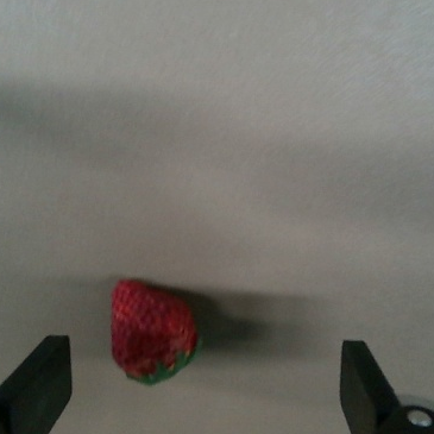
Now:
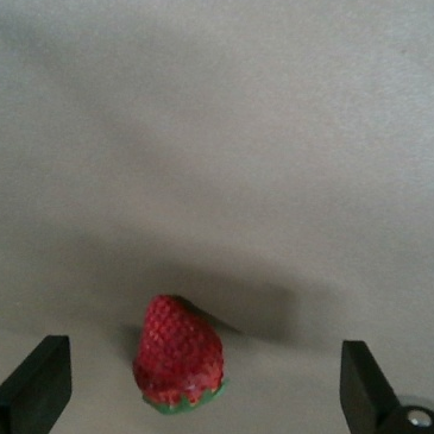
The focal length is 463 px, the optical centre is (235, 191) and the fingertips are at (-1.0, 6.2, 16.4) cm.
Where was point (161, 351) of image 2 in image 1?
[127, 328]
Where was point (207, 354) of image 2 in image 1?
[170, 320]
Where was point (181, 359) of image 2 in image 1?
[146, 330]
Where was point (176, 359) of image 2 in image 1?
[142, 331]
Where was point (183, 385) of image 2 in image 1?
[155, 353]
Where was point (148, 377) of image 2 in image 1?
[121, 354]
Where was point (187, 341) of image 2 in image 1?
[149, 313]
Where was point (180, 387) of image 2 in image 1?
[152, 354]
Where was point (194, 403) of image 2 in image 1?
[170, 368]
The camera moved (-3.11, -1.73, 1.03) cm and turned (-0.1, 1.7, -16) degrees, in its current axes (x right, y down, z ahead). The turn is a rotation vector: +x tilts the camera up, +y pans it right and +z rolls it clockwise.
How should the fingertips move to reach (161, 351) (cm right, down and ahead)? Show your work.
In image 1: (127, 328)
Lens distortion: small
With the camera's turn undone = (127, 328) rotated by (0.1, -1.7, 16) degrees = (79, 291)
Shift in x = 79 - 161 = -82 px
Pixels from centre = 79 - 235 = -156 px
Depth = (focal length * move right - pixels from centre * move ahead) / shift = (463 * (-3.11) - (-156) * 1.03) / (-82) = (-1439.93 - (-160.68)) / (-82) = -1279.25 / (-82) = 15.6 cm
Right of the camera = (x - centre x) * depth / focal length = (161 - 235) * 15.6 / 463 = -2.5 cm
Down from the camera = (y - centre y) * depth / focal length = (351 - 191) * 15.6 / 463 = 5.4 cm
From the fingertips = (right, down, depth) - fingertips = (-2.5, 5.4, 15.6) - (-1.0, 6.2, 16.4) = (-1.5, -0.8, -0.8) cm
Is that point where the fingertips would close? yes
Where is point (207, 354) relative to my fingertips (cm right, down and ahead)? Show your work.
In image 1: (170, 320)
Lens distortion: small
With the camera's turn undone = (170, 320) rotated by (0.1, -1.7, 16) degrees = (123, 295)
Shift in x = 123 - 207 = -84 px
Pixels from centre = 123 - 235 = -112 px
Depth = (focal length * move right - pixels from centre * move ahead) / shift = (463 * (-3.11) - (-112) * 1.03) / (-84) = (-1439.93 - (-115.36)) / (-84) = -1324.57 / (-84) = 15.8 cm
Right of the camera = (x - centre x) * depth / focal length = (207 - 235) * 15.8 / 463 = -1.0 cm
Down from the camera = (y - centre y) * depth / focal length = (354 - 191) * 15.8 / 463 = 5.6 cm
From the fingertips = (right, down, depth) - fingertips = (-1.0, 5.6, 15.8) - (-1.0, 6.2, 16.4) = (0.0, -0.6, -0.6) cm
Is that point where the fingertips would close? yes
